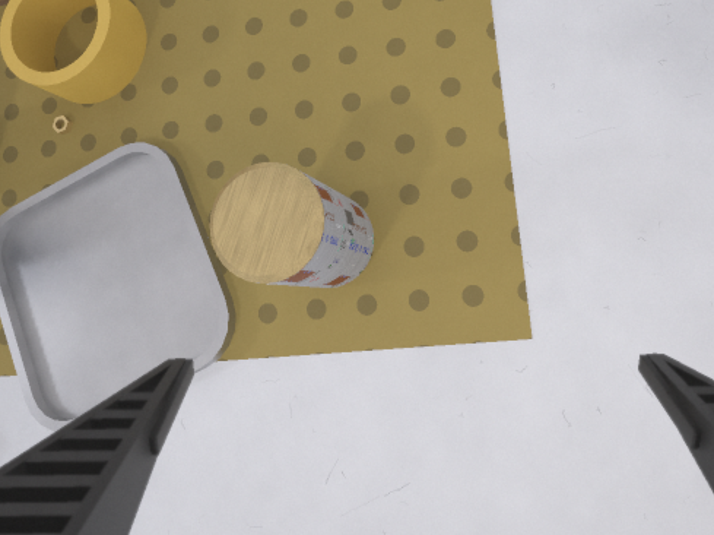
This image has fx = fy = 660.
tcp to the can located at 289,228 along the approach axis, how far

0.190 m

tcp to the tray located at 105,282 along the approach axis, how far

0.322 m

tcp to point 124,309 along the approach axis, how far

0.309 m

